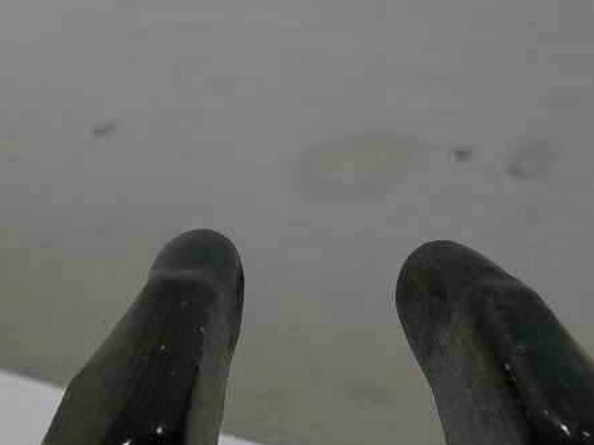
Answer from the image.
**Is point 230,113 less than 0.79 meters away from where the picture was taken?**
yes

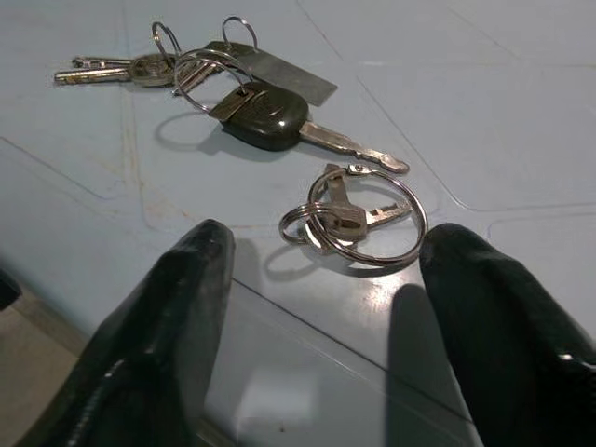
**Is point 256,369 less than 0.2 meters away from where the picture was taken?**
yes

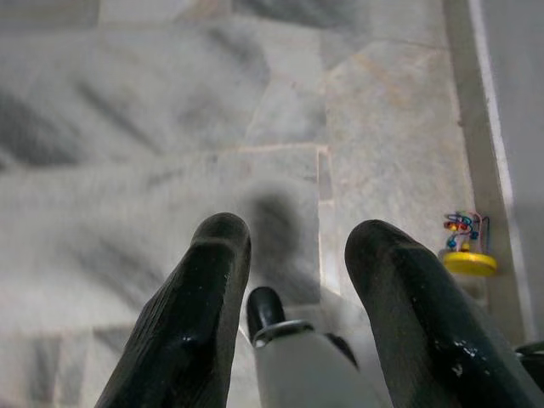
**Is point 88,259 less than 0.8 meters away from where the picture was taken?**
yes

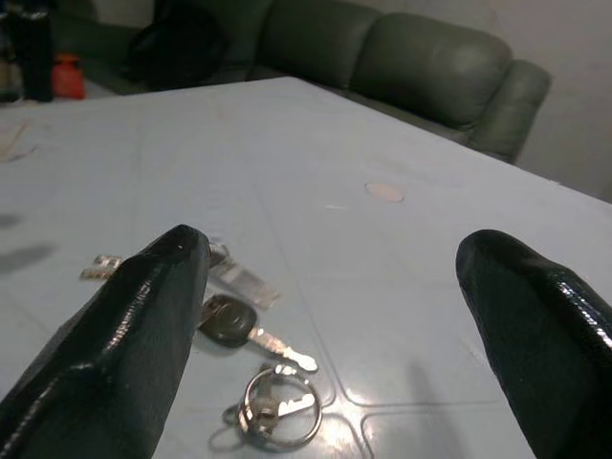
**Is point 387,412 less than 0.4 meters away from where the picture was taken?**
yes

